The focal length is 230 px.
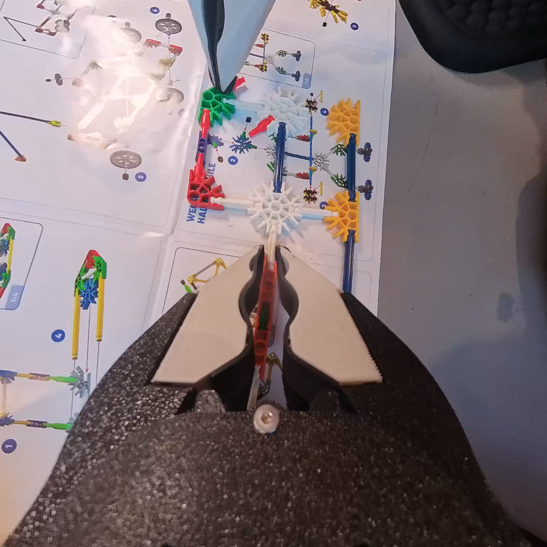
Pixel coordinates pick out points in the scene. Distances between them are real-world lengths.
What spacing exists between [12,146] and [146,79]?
9.5 centimetres

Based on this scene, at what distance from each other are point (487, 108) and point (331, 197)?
16.9 centimetres

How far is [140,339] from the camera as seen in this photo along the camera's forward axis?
0.252 ft

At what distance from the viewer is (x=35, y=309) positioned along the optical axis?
0.13 metres

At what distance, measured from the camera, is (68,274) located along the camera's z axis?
0.446 feet

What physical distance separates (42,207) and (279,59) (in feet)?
0.65

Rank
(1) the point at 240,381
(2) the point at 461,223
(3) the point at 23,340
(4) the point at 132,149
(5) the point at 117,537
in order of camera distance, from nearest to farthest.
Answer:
(5) the point at 117,537
(1) the point at 240,381
(3) the point at 23,340
(4) the point at 132,149
(2) the point at 461,223

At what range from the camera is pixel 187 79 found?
166 mm

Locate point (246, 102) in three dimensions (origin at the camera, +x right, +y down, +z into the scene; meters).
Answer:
(-0.020, -0.127, 0.170)

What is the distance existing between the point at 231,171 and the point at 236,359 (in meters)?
0.14

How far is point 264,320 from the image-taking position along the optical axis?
14.3 centimetres

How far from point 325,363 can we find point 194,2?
189mm

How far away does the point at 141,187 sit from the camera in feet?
0.49

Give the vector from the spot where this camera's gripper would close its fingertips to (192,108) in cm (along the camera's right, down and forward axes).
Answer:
(-5.8, -10.3, 1.1)

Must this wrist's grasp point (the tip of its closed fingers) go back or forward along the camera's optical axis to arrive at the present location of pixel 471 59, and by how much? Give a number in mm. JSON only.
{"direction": "forward", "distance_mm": 38}

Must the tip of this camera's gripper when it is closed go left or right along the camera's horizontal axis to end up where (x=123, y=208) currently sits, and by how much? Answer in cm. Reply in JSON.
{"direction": "left", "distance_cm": 9.6}

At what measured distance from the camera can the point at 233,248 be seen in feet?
0.50

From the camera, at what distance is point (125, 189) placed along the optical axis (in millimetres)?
148

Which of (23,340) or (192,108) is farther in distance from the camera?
(192,108)

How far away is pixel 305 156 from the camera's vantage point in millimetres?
169

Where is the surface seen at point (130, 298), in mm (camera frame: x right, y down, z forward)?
(-87, 15, 139)

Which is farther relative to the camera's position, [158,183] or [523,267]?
[523,267]

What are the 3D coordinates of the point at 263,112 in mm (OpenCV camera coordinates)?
(-8, -120, 170)

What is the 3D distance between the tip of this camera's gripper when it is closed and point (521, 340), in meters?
0.19

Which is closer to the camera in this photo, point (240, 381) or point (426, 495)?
point (426, 495)

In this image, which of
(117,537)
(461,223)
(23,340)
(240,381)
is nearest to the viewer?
(117,537)

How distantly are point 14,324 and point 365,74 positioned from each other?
296 mm
